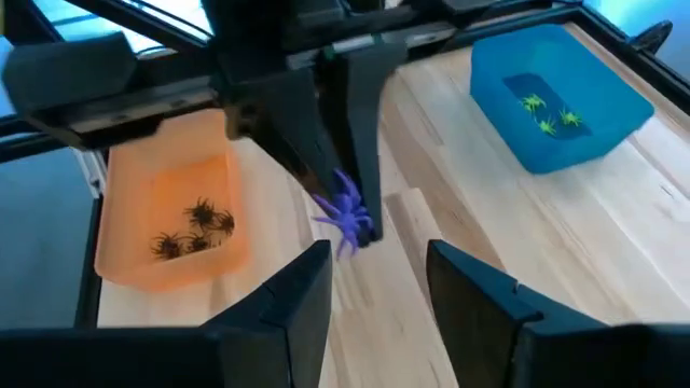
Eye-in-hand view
left or right to line up w/ the tiny yellow-green plastic spider located at [571, 119]? -> It's right for the tiny yellow-green plastic spider located at [571, 119].
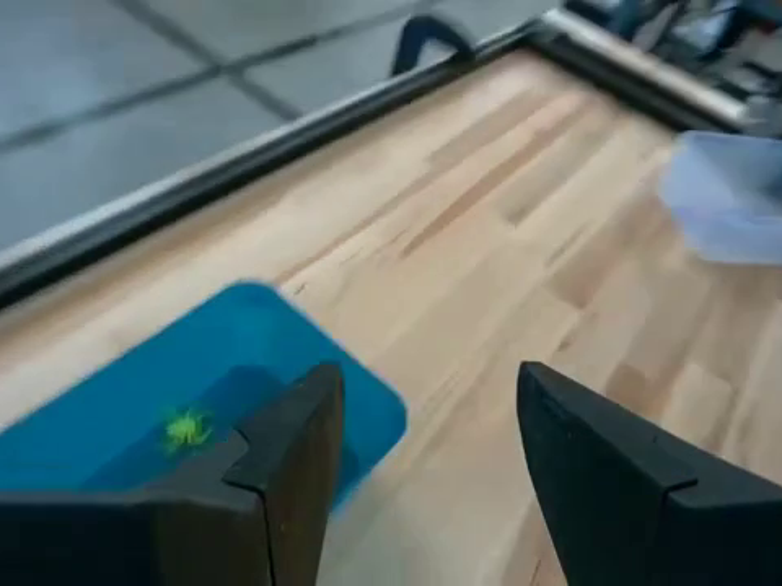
left or right to line up w/ the yellow-green plastic spider? -> It's left for the yellow-green plastic spider.
